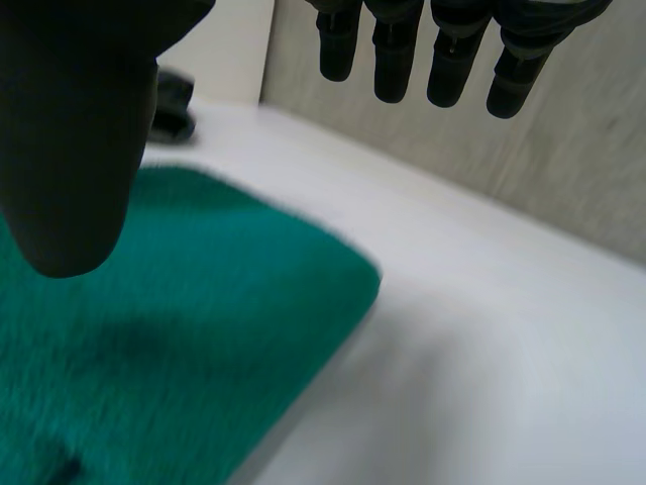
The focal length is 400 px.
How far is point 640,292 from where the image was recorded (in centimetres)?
41.6

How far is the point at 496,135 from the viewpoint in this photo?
0.591 m

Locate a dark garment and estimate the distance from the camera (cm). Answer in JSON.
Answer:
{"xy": [172, 106], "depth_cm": 46.6}

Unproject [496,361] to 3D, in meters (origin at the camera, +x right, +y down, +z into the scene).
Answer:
(0.110, 0.076, 0.246)

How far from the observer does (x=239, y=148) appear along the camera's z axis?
542 mm

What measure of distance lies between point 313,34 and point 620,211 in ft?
2.030

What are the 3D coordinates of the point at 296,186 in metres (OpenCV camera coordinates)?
(-0.026, -0.060, 0.451)

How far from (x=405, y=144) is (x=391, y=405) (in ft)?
1.873

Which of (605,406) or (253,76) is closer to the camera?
(605,406)

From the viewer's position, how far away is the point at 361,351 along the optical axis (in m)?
0.226

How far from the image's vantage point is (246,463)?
15.4cm

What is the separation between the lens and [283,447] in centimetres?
16.4

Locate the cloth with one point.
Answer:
(172, 333)

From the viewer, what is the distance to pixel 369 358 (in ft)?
0.731

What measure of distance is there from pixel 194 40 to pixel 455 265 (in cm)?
70.7

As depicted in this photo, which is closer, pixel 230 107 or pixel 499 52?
pixel 499 52

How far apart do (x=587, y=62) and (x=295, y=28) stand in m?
0.550

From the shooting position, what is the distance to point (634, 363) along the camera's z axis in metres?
0.282

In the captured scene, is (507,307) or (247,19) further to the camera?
(247,19)
